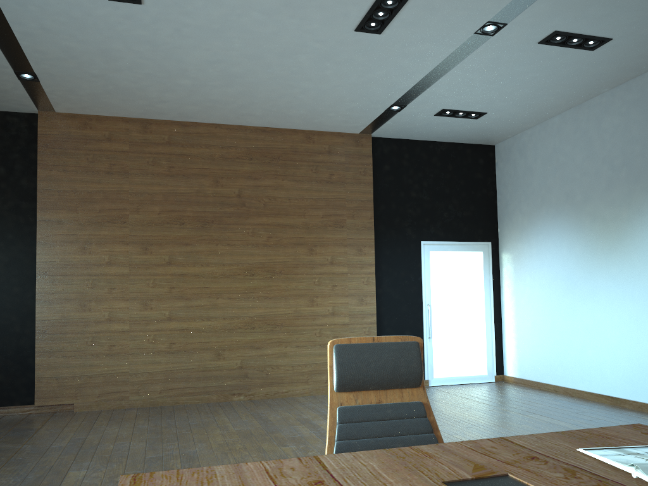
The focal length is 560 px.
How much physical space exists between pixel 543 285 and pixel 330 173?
338cm

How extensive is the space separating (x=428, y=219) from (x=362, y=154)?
1.42 m

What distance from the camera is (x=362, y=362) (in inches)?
85.8

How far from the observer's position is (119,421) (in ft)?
20.4

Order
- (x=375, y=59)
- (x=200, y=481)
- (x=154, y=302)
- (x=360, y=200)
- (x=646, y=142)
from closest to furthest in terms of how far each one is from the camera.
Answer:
(x=200, y=481) → (x=375, y=59) → (x=646, y=142) → (x=154, y=302) → (x=360, y=200)

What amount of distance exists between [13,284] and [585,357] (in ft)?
23.4

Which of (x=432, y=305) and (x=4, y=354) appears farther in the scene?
(x=432, y=305)

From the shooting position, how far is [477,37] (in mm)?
5245

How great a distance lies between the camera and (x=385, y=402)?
2200 mm

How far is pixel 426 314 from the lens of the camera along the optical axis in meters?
8.37

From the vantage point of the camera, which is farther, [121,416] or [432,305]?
[432,305]

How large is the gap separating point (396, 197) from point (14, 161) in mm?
5123

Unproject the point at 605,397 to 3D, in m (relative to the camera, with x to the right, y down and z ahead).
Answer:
(3.35, 1.53, 6.67)

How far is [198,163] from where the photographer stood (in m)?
7.47

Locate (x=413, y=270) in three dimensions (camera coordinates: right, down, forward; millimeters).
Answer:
(1336, 24, 8363)

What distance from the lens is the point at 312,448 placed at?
4.86 metres

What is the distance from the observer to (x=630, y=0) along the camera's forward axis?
15.3 feet

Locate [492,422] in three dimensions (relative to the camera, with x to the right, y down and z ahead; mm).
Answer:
(1738, 1582, 5778)

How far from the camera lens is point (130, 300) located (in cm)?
712

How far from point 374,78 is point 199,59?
188 centimetres

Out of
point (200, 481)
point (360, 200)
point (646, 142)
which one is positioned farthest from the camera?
point (360, 200)

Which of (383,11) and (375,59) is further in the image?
(375,59)

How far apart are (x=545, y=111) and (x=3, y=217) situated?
22.9ft
